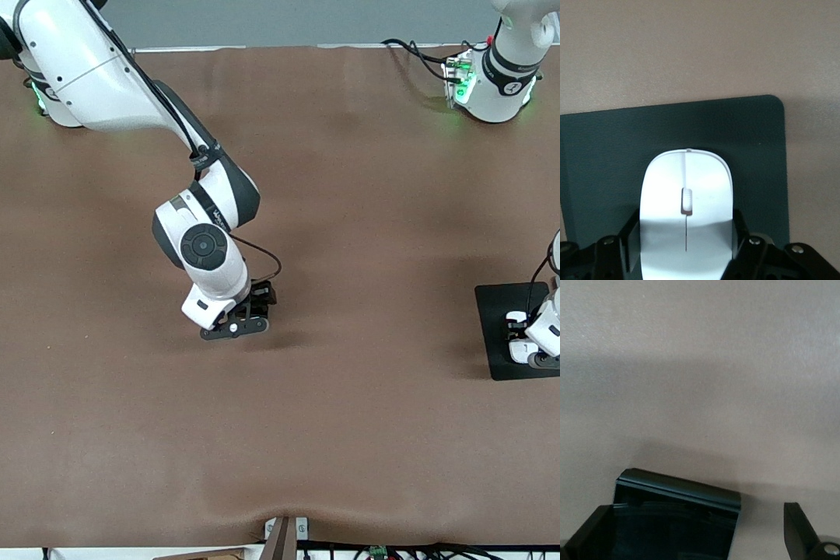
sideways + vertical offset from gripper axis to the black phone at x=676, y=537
1.2 cm to the left / 1.0 cm down
